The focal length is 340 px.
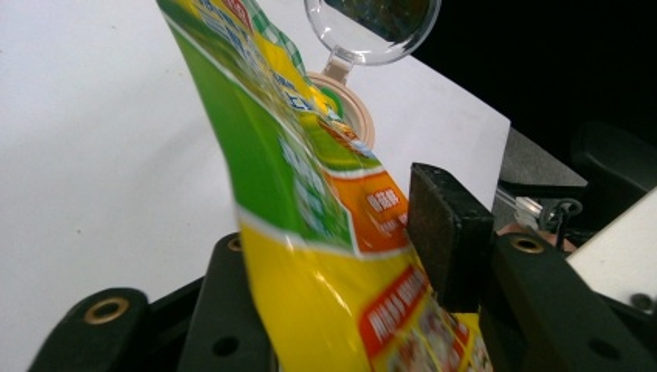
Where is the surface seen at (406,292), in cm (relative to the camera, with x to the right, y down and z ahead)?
(2.2, 2.9, 9.3)

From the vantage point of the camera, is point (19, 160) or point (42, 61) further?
point (42, 61)

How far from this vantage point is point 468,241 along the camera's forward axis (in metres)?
0.08

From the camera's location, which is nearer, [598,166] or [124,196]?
[124,196]

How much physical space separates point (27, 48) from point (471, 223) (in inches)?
13.97

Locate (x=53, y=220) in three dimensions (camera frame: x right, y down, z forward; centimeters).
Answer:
(-17.8, 2.2, 21.6)

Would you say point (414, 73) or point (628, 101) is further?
point (628, 101)

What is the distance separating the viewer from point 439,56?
1196mm

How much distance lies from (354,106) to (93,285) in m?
0.20

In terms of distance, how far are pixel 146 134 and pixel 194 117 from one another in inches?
1.61

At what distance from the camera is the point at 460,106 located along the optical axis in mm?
418

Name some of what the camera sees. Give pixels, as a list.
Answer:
- pouch (326, 254)

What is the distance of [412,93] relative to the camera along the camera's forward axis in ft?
1.31

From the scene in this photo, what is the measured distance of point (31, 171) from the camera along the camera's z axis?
0.23m

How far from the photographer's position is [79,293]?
202 millimetres

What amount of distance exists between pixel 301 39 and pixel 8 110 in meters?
0.27

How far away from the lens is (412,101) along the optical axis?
0.39 metres

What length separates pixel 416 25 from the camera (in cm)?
20.1
